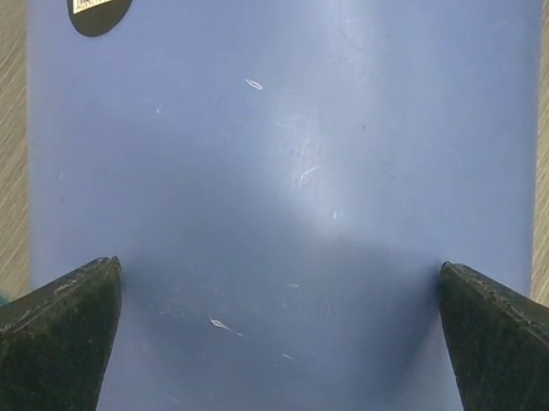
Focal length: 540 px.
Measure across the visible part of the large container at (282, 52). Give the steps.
Real size ~ 16.2 cm
Opposite edges: (30, 204), (532, 204)
Size in pixels = 532 - 30 = 502 px
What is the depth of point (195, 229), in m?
0.14
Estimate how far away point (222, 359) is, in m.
0.15
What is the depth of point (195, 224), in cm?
14.4
